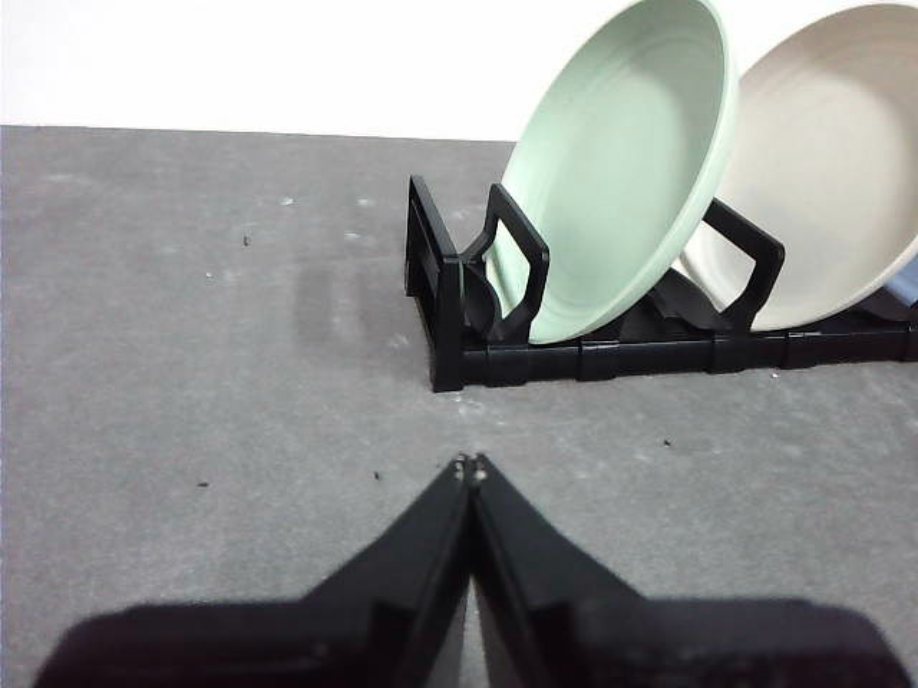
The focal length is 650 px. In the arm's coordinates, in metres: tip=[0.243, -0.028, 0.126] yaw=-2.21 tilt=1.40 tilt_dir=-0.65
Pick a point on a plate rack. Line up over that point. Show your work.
Plate rack: at (443, 324)
Going straight down, the gripper lands: below the image
Error right in the image ≈ -0.008 m
Error up in the image ≈ 0.203 m
Image right, in the arm's axes = (cos(yaw), sin(yaw)) = (cos(-2.21), sin(-2.21)) = (-0.597, -0.803)
Image up, in the arm's axes = (-sin(yaw), cos(yaw)) = (0.803, -0.597)
Move = error right × image right + error up × image up = -0.008 × (-0.597, -0.803) + 0.203 × (0.803, -0.597) = (0.168, -0.115) m
Target = tip + move = (0.243, -0.028) + (0.168, -0.115) = (0.411, -0.143) m
Length of the move = √(0.168² + (-0.115)²) = 0.204 m
Lined up before the move (within 0.02 m)? 0.204 ≥ 0.02, so no
